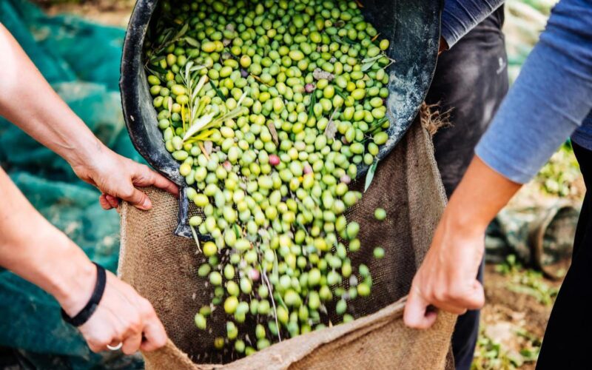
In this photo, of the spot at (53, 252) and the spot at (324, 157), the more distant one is the spot at (324, 157).
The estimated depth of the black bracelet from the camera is 805 mm.
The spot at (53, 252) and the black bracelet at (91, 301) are 63 mm apart.
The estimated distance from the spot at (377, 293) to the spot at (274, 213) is 187 mm.
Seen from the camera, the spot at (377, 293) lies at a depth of 1090 mm.
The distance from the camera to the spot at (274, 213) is 1047 mm.
